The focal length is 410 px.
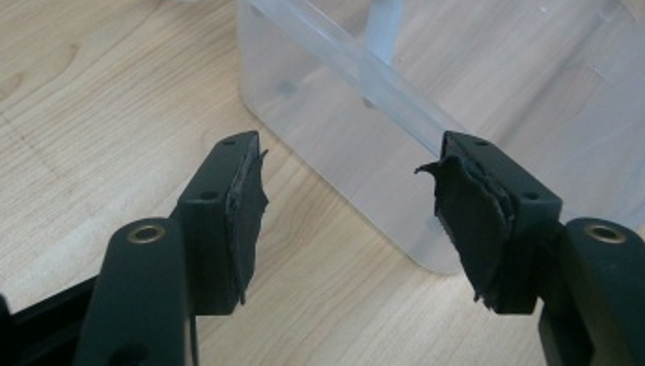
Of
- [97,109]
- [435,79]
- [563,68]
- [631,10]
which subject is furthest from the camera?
[631,10]

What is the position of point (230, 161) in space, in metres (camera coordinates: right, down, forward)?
(-0.021, -0.005, 0.093)

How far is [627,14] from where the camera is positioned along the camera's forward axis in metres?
0.330

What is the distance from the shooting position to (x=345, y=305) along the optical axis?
20.3 cm

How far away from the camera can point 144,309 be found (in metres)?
0.058

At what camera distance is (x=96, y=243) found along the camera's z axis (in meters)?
0.196

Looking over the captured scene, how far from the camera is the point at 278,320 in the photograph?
0.641 feet

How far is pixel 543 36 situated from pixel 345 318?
0.257m

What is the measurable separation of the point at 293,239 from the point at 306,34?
108 millimetres

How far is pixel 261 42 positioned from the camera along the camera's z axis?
0.595 ft

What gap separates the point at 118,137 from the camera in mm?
219

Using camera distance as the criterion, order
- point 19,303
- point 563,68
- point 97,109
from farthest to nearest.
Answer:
point 563,68 → point 97,109 → point 19,303

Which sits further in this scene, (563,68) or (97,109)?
(563,68)

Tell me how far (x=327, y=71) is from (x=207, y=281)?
104 mm

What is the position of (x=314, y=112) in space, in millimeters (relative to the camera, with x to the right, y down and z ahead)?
(-4, -33, 188)

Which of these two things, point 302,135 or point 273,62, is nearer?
point 273,62

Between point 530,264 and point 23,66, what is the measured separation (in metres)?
0.270

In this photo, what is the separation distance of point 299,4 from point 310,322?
142mm

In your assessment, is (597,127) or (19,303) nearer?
(19,303)

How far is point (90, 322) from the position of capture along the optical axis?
56 mm

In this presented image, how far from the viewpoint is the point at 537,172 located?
25.3 cm

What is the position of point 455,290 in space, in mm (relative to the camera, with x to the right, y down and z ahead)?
(70, 56, 215)

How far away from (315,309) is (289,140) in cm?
9.0
